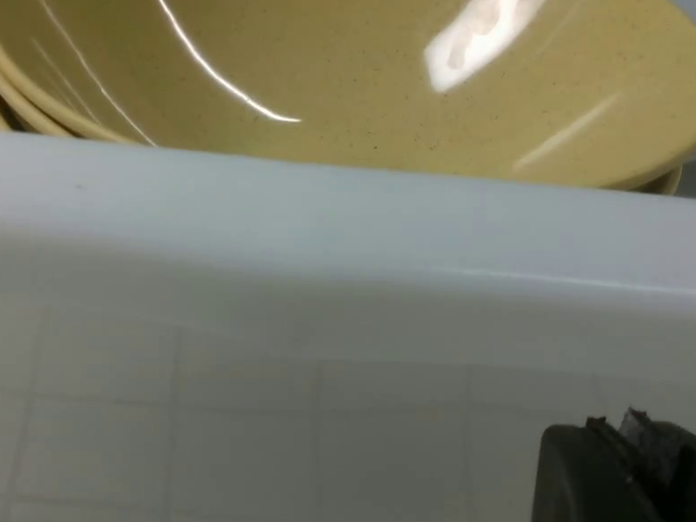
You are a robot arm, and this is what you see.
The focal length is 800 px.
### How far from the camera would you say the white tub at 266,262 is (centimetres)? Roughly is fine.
12

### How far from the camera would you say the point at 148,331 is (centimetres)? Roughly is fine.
16

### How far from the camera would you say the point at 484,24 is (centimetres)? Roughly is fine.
33

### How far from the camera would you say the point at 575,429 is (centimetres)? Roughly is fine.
11

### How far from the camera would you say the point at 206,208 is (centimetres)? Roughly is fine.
13

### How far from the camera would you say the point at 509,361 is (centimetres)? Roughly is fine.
13

